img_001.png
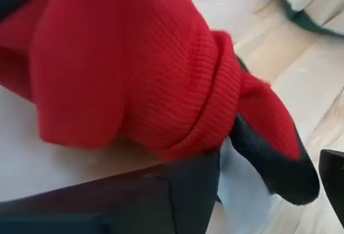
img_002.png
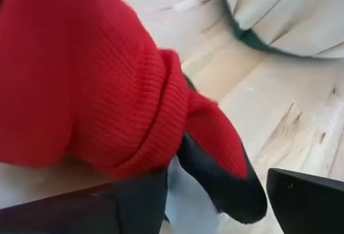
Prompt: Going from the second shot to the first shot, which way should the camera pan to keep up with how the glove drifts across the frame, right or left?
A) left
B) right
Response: B)

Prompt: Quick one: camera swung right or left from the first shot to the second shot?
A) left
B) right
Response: B)

